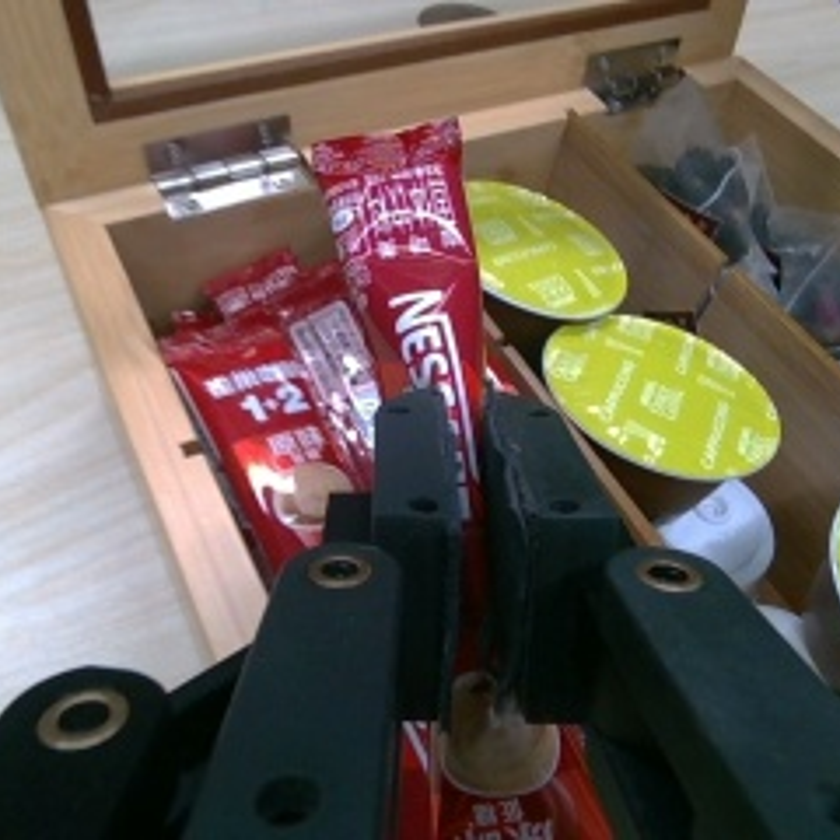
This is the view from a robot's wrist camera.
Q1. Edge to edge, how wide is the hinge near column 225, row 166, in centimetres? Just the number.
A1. 1.9

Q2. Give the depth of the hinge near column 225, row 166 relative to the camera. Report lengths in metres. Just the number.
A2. 0.194

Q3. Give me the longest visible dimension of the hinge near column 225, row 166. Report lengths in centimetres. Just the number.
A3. 3.7

